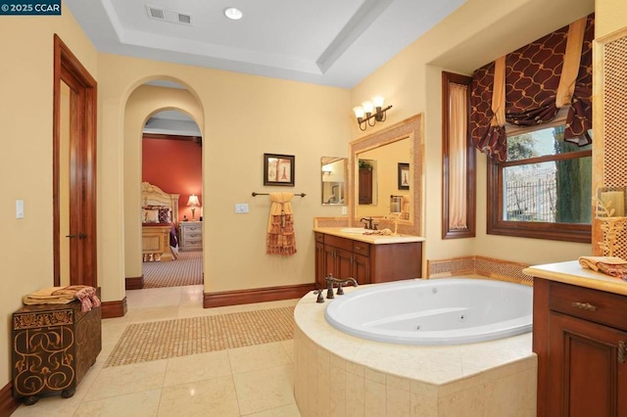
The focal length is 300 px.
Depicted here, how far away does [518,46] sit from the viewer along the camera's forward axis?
2.50 m

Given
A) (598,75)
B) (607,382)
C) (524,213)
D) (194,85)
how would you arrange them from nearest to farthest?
(607,382), (598,75), (524,213), (194,85)

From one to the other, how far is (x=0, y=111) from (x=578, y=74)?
11.9 feet

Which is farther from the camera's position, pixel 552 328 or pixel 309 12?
pixel 309 12

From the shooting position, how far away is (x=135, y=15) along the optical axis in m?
2.77

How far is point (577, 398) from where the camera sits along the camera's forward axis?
125 cm

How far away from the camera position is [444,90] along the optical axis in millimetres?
2912

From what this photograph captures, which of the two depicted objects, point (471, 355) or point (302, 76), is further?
point (302, 76)

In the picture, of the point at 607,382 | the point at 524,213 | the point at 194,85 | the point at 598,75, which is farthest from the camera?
the point at 194,85

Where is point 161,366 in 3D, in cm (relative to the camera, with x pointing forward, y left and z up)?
(219, 110, -114)

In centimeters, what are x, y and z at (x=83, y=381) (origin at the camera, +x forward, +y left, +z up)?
(200, 152, -114)

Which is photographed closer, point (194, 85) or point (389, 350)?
point (389, 350)

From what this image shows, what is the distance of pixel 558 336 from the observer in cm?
131

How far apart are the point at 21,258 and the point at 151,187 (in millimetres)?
6236

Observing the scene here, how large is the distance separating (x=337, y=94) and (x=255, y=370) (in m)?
3.43

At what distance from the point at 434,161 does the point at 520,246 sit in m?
1.04

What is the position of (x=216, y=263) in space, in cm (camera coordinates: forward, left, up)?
(353, 114, -65)

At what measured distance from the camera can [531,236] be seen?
254 cm

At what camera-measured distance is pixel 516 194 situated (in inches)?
107

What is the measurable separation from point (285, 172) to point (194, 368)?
2374mm

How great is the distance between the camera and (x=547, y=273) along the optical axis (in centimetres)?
135

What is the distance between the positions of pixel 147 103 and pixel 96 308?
317cm

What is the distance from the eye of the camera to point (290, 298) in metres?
3.85
